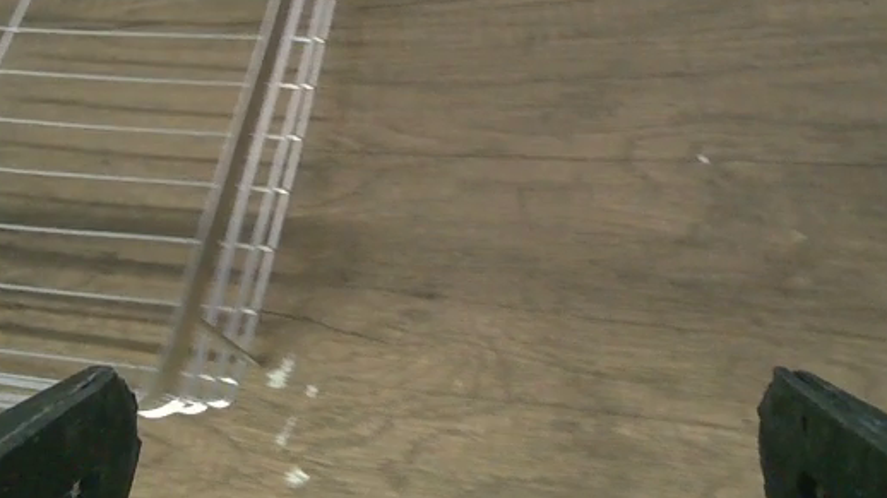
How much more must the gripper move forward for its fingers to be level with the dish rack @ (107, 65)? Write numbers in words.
thirty-two centimetres
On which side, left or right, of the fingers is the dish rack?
left
